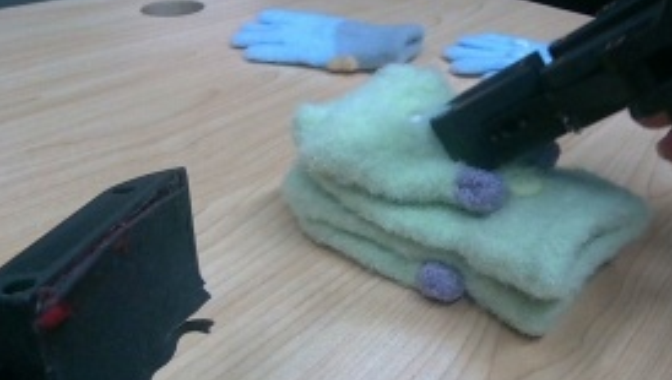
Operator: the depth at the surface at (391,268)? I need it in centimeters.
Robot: Roughly 18.2 centimeters from the viewpoint.
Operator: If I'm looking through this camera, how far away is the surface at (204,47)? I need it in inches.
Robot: It's 14.8 inches away.
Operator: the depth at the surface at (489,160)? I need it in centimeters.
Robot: Approximately 16.6 centimeters.
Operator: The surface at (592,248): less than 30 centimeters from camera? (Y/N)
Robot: Y.
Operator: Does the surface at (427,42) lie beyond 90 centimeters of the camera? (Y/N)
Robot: N.
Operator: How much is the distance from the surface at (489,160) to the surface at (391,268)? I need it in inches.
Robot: That's roughly 2.0 inches.
